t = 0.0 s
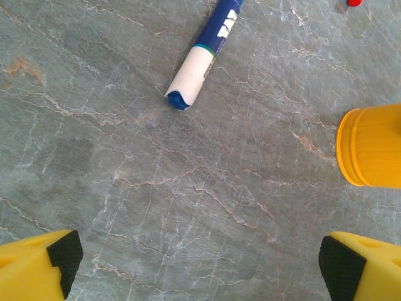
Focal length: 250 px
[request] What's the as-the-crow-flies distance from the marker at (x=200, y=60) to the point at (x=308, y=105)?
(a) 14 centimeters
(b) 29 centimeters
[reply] a
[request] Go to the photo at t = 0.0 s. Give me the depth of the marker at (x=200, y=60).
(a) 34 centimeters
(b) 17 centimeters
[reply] b
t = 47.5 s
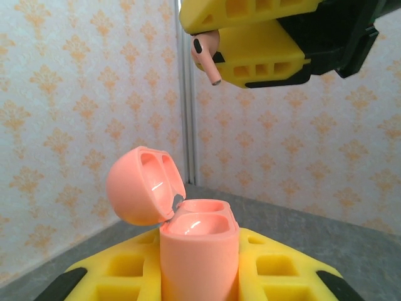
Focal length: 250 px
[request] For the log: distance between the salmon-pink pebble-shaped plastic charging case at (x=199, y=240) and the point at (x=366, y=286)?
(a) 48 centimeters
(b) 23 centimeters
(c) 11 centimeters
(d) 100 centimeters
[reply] a
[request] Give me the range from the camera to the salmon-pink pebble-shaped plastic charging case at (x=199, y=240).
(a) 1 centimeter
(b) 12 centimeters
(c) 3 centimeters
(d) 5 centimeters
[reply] d
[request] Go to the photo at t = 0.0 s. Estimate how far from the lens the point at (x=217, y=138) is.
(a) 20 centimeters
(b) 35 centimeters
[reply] a
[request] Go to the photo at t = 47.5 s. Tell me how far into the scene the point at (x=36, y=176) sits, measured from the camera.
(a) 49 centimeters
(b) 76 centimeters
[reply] a
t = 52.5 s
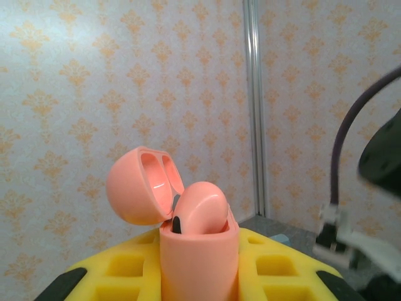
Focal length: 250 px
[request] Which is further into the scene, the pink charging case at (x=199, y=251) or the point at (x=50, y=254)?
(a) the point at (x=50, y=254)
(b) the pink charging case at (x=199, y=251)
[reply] a
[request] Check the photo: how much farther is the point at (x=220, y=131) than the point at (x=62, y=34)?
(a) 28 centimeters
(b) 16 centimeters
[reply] a
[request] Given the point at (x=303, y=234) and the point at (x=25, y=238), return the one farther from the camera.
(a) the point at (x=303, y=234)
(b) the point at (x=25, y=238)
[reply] a
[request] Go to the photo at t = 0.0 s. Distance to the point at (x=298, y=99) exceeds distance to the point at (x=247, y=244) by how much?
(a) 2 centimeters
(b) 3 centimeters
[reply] b
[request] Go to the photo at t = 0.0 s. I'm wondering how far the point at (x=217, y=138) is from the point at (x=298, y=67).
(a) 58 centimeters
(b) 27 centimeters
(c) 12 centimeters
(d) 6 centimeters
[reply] c
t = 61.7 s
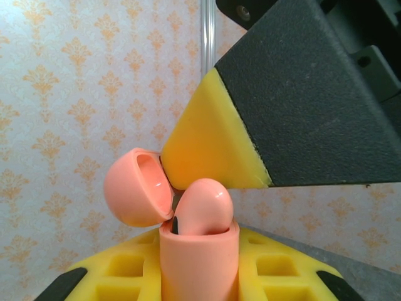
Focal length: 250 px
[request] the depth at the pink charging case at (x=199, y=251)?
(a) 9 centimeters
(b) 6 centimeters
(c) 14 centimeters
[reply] b
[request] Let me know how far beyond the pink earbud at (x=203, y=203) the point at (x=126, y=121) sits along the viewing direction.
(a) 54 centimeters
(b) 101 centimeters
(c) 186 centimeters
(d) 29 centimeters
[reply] a
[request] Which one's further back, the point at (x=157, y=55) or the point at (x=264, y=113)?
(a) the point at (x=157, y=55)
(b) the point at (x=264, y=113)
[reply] a
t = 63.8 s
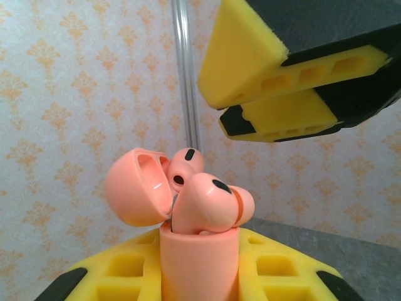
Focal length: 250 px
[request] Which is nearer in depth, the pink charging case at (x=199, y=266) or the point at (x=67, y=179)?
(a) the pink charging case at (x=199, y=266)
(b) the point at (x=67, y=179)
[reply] a
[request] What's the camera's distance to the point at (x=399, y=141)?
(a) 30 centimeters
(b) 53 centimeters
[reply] b
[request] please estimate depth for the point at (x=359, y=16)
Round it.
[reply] 7 centimeters
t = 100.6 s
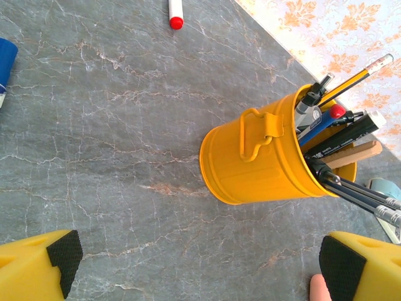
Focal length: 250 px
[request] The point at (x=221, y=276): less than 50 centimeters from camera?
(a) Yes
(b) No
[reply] a
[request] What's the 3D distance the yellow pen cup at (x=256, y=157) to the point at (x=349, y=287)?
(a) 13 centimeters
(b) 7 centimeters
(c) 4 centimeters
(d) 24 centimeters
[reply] a
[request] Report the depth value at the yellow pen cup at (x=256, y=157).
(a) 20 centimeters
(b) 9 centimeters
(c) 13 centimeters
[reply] a
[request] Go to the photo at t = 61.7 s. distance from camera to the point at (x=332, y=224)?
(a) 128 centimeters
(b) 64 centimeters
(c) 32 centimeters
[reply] b
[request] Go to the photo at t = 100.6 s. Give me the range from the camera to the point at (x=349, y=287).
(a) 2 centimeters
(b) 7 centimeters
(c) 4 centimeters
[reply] b
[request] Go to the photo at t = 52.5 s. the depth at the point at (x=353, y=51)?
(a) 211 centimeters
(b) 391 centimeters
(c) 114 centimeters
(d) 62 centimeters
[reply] d
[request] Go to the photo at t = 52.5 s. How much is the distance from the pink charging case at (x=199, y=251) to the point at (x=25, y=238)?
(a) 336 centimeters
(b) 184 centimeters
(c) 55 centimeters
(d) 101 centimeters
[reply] c
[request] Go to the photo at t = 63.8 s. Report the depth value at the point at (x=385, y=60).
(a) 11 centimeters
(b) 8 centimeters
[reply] b
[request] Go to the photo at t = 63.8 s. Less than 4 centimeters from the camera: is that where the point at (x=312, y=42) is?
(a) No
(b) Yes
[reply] a
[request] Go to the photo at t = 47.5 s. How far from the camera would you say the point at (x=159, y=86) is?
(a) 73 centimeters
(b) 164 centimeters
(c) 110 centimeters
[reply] a
